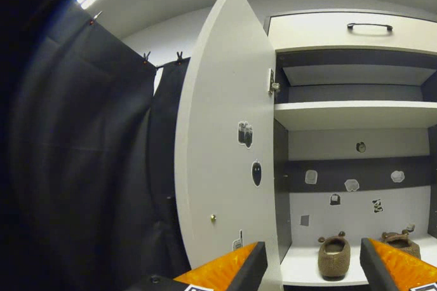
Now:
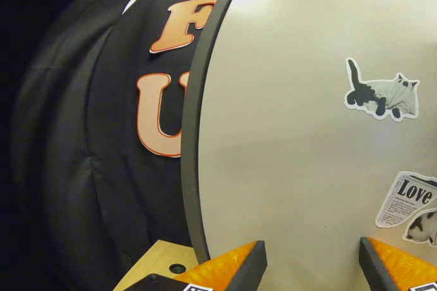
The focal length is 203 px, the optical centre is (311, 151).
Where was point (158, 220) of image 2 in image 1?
hidden
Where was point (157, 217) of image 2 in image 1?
hidden
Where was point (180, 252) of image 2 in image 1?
hidden
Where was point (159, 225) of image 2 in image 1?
hidden
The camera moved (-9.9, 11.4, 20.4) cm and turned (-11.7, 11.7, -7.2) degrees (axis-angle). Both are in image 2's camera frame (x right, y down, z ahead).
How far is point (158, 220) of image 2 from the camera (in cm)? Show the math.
Same point in image 1: hidden, so can't triangulate
Estimated depth ≈ 57.9 cm
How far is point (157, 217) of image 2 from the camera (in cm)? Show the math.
Same point in image 1: hidden, so can't triangulate
Estimated depth ≈ 57.7 cm
